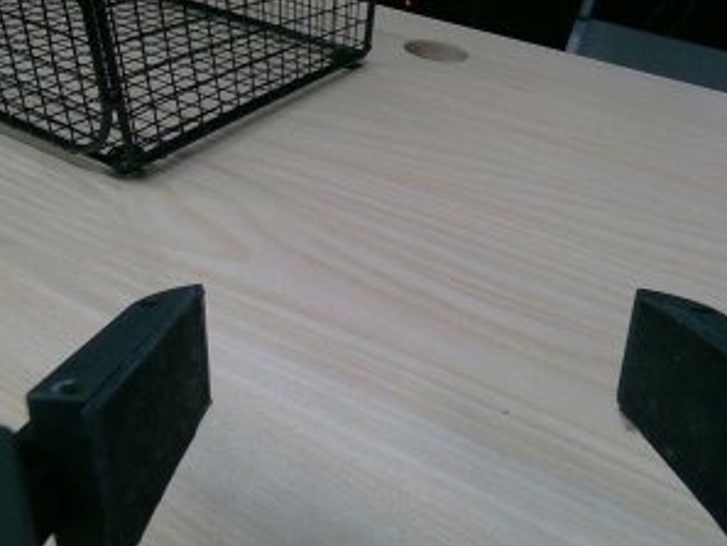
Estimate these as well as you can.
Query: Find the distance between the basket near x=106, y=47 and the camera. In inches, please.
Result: 7 inches
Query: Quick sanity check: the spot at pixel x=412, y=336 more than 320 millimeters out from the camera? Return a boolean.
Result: False
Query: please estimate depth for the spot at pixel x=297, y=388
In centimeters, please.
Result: 15 centimeters
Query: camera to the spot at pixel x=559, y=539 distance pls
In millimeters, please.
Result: 128 millimeters
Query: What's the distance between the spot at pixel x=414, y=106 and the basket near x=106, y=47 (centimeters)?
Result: 18 centimeters
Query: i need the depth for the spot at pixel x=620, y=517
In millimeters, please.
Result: 133 millimeters
